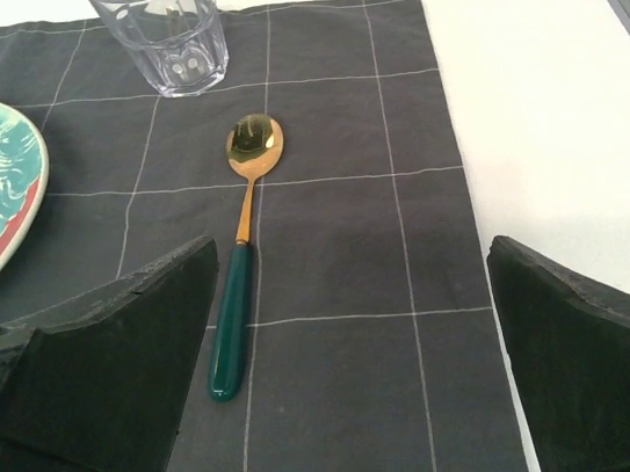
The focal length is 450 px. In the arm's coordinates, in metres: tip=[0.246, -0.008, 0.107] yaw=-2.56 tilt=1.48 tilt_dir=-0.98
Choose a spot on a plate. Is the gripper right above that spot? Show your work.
Plate: at (14, 150)
Where the gripper would land: (368, 337)
Gap right in the picture: about -0.240 m
Gap up in the picture: about 0.127 m
Picture right, in the arm's axes = (cos(yaw), sin(yaw)) = (cos(-2.56), sin(-2.56)) = (-0.836, -0.549)
Picture up, in the arm's axes = (-sin(yaw), cos(yaw)) = (0.549, -0.836)
Move = gap right * picture right + gap up * picture up = -0.240 * (-0.836, -0.549) + 0.127 * (0.549, -0.836) = (0.270, 0.026) m
Goal = tip + move = (0.246, -0.008) + (0.270, 0.026) = (0.516, 0.018) m
Length of the move = sqrt(0.270^2 + 0.026^2) = 0.271 m
Lined up (within 0.02 m)? 0.271 >= 0.02, so no
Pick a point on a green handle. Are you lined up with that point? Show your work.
Green handle: at (231, 335)
Where the gripper would land: (368, 337)
Gap right in the picture: about -0.072 m
Gap up in the picture: about 0.001 m
Picture right, in the arm's axes = (cos(yaw), sin(yaw)) = (cos(-2.56), sin(-2.56)) = (-0.836, -0.549)
Picture up, in the arm's axes = (-sin(yaw), cos(yaw)) = (0.549, -0.836)
Move = gap right * picture right + gap up * picture up = -0.072 * (-0.836, -0.549) + 0.001 * (0.549, -0.836) = (0.061, 0.039) m
Goal = tip + move = (0.246, -0.008) + (0.061, 0.039) = (0.307, 0.031) m
Length of the move = sqrt(0.061^2 + 0.039^2) = 0.072 m
Lined up (within 0.02 m)? 0.072 >= 0.02, so no
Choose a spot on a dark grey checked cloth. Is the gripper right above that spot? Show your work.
Dark grey checked cloth: at (378, 374)
Where the gripper would land: (368, 337)
Gap right in the picture: about 0.005 m
Gap up in the picture: about -0.019 m
Picture right, in the arm's axes = (cos(yaw), sin(yaw)) = (cos(-2.56), sin(-2.56)) = (-0.836, -0.549)
Picture up, in the arm's axes = (-sin(yaw), cos(yaw)) = (0.549, -0.836)
Move = gap right * picture right + gap up * picture up = 0.005 * (-0.836, -0.549) + (-0.019) * (0.549, -0.836) = (-0.015, 0.013) m
Goal = tip + move = (0.246, -0.008) + (-0.015, 0.013) = (0.231, 0.005) m
Length of the move = sqrt((-0.015)^2 + 0.013^2) = 0.01985 m
Lined up (within 0.02 m)? 0.01985 < 0.02, so yes
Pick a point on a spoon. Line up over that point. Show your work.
Spoon: at (254, 144)
Where the gripper would land: (368, 337)
Gap right in the picture: about -0.073 m
Gap up in the picture: about 0.124 m
Picture right, in the arm's axes = (cos(yaw), sin(yaw)) = (cos(-2.56), sin(-2.56)) = (-0.836, -0.549)
Picture up, in the arm's axes = (-sin(yaw), cos(yaw)) = (0.549, -0.836)
Move = gap right * picture right + gap up * picture up = -0.073 * (-0.836, -0.549) + 0.124 * (0.549, -0.836) = (0.129, -0.064) m
Goal = tip + move = (0.246, -0.008) + (0.129, -0.064) = (0.375, -0.072) m
Length of the move = sqrt(0.129^2 + (-0.064)^2) = 0.144 m
Lined up already (within 0.02 m)? 0.144 >= 0.02, so no
